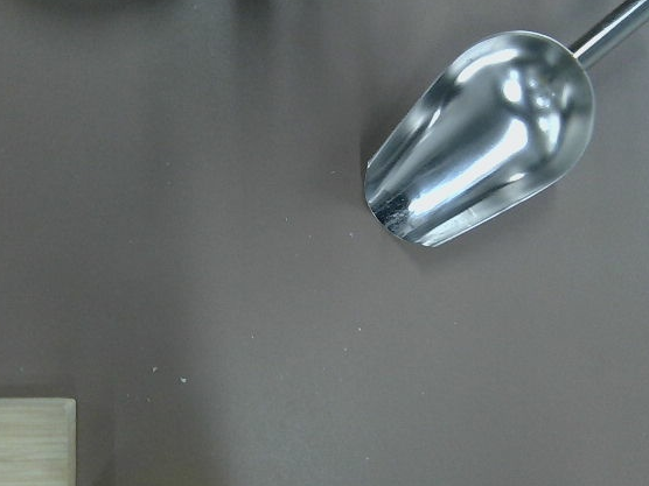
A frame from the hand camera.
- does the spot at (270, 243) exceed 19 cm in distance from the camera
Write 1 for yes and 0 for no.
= 1
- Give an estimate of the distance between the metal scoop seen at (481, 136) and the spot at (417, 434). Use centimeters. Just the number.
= 20.1
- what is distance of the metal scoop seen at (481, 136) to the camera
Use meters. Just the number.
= 0.340
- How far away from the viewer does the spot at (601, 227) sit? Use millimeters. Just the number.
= 376
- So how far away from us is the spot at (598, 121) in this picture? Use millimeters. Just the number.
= 375
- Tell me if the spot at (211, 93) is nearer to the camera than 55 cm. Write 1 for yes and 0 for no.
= 1
